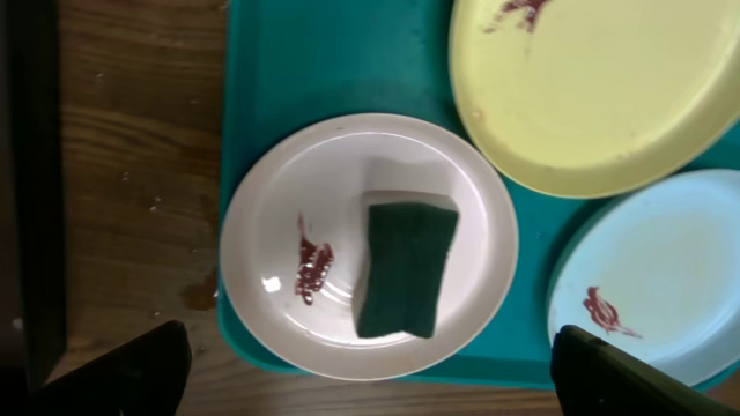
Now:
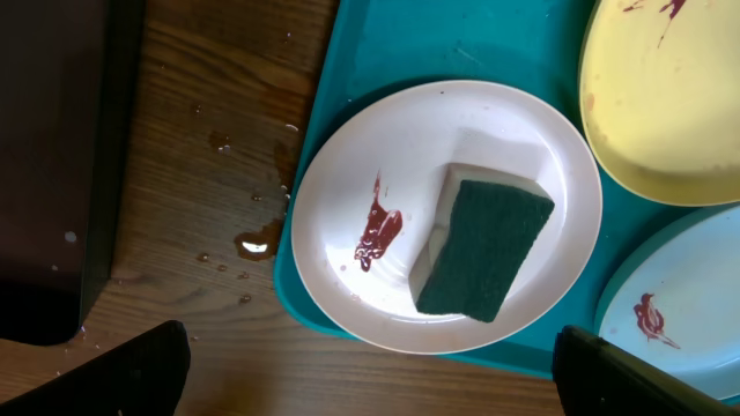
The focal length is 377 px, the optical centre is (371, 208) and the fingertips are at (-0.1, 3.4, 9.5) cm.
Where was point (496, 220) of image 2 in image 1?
[410, 238]
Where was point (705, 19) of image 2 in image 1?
[561, 28]
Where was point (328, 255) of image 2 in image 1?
[270, 295]
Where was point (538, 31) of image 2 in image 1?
[416, 62]
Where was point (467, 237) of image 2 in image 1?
[388, 259]
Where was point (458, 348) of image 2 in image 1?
[414, 368]
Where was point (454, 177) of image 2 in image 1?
[366, 204]
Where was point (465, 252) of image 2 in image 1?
[388, 273]
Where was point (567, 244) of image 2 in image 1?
[494, 250]
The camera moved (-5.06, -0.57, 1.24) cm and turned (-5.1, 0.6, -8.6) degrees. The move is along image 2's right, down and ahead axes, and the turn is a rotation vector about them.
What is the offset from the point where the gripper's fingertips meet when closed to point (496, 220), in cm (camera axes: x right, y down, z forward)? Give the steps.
In image 1: (410, 238)
Lens distortion: small
Corrected for the turn = (410, 238) rotated by (5.1, -0.6, 8.6) degrees = (403, 210)
Parallax in x = 403 − 496 = -93 px
Pixels from centre = 403 − 371 = 32 px
Depth = (focal length × move right − pixels from centre × move ahead) / parallax = (377 × (-5.06) − 32 × 1.24) / (-93) = (-1907.62 − 39.68) / (-93) = -1947.3 / (-93) = 20.9 cm
Right of the camera = (x − centre x) × depth / focal length = (496 − 371) × 20.9 / 377 = 6.9 cm
Down from the camera = (y − centre y) × depth / focal length = (220 − 208) × 20.9 / 377 = 0.7 cm
Offset = (right, down, depth) − fingertips = (6.9, 0.7, 20.9) − (-0.1, 3.4, 9.5) = (7.0, -2.7, 11.4) cm
Between the fingers? no
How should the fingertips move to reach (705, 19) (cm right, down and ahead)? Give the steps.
In image 1: (561, 28)
Lens distortion: small
Corrected for the turn = (561, 28) rotated by (5.1, -0.6, 8.6) degrees = (593, 18)
Parallax in x = 593 − 705 = -112 px
Pixels from centre = 593 − 371 = 222 px
Depth = (focal length × move right − pixels from centre × move ahead) / parallax = (377 × (-5.06) − 222 × 1.24) / (-112) = (-1907.62 − 275.28) / (-112) = -2182.9 / (-112) = 19.5 cm
Right of the camera ≈ 17.5 cm
Down from the camera ≈ -9.9 cm
Offset = (right, down, depth) − fingertips = (17.5, -9.9, 19.5) − (-0.1, 3.4, 9.5) = (17.6, -13.3, 10.0) cm
Between the fingers? no
